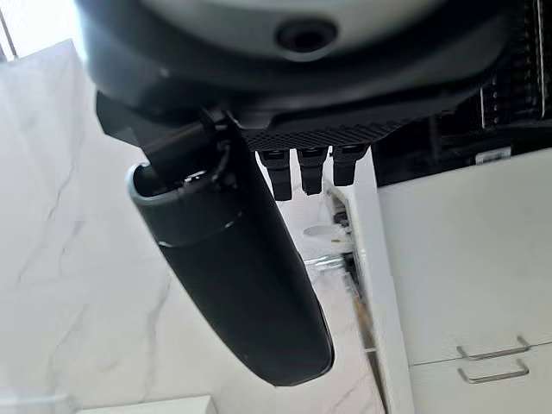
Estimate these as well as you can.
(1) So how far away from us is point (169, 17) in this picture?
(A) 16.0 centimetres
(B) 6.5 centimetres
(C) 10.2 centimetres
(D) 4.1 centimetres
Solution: (D) 4.1 centimetres
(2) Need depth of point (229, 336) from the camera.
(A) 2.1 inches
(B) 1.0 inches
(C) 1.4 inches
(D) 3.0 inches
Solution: (D) 3.0 inches
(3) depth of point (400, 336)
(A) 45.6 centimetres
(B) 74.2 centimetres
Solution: (A) 45.6 centimetres
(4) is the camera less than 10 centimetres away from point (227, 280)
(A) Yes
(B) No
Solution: (A) Yes
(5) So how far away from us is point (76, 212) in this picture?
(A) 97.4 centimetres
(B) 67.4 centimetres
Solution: (A) 97.4 centimetres
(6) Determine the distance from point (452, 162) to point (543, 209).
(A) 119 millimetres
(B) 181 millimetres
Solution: (B) 181 millimetres
